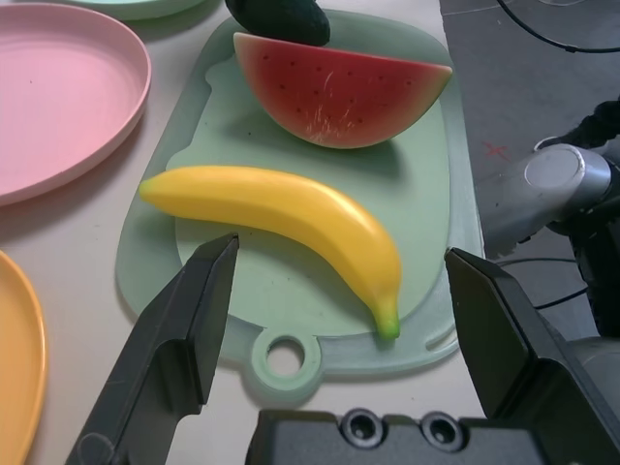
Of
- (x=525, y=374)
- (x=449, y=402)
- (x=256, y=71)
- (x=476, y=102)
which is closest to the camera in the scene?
(x=525, y=374)

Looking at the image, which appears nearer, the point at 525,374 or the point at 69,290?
the point at 525,374

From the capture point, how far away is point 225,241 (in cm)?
11.5

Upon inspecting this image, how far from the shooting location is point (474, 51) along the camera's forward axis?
169.9 centimetres

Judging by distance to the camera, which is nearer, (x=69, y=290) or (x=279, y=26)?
(x=69, y=290)

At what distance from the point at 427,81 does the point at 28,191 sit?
252 millimetres

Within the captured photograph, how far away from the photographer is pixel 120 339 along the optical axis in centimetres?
20.8

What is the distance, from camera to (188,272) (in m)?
0.097

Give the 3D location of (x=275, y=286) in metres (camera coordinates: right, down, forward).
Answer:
(-0.020, 0.030, 0.225)

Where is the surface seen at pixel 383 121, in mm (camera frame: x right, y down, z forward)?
(49, -75, 254)

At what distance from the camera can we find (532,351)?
80mm

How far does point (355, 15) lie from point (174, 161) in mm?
244

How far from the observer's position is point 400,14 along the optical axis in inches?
15.34

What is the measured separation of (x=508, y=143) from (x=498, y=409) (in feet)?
5.035

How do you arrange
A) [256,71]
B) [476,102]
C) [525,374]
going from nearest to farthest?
1. [525,374]
2. [256,71]
3. [476,102]

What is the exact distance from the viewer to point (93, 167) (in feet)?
0.830

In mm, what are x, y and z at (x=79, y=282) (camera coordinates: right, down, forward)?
(-136, 28, 224)

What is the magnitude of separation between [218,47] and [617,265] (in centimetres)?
50.5

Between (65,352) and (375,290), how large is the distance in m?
0.171

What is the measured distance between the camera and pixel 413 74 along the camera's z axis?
0.770 feet

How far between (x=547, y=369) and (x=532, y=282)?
124.9 cm

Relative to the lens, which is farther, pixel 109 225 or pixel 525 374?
pixel 109 225

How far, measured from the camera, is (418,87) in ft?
0.780
